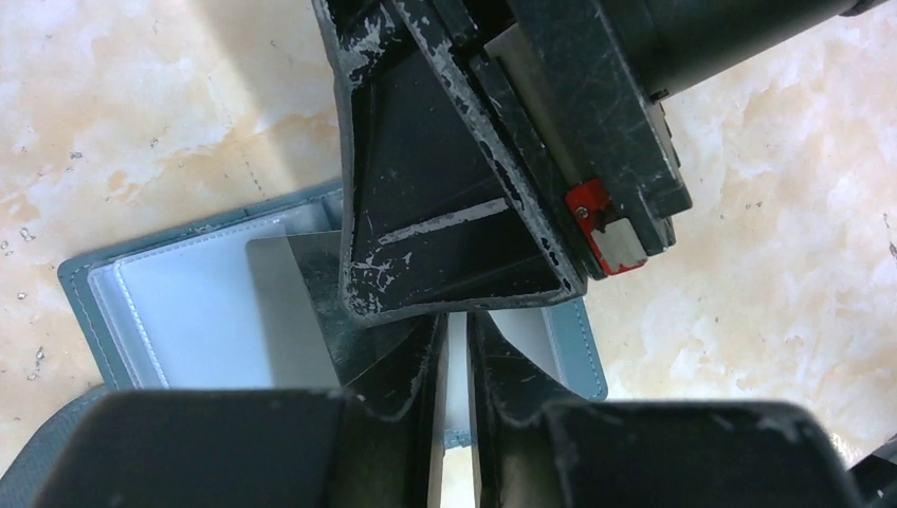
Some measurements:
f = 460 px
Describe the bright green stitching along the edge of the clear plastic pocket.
The stitching along the edge of the clear plastic pocket is white or pale, not bright green.
How far would the fingers have to move in a straight line to touch the grey card at <288, 309>?
0.055 m
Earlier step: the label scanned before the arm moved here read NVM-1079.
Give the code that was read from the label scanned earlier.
The label scanned earlier read NVM-1079.
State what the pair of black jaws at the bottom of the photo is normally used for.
They are normally used for gripping and holding objects so they can be picked up or moved.
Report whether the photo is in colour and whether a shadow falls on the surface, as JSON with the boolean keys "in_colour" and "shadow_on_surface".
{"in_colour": true, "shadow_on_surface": true}
